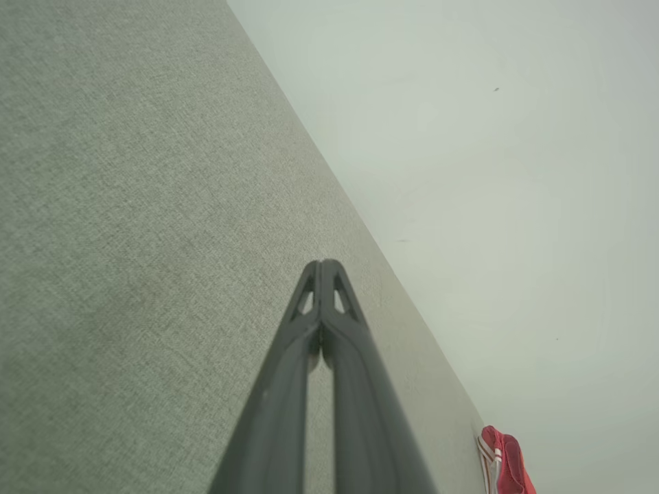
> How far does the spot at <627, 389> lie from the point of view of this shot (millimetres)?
745 mm, roughly.
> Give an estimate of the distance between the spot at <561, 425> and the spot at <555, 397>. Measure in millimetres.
About 108 mm, straight-line.
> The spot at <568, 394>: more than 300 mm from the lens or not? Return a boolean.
True
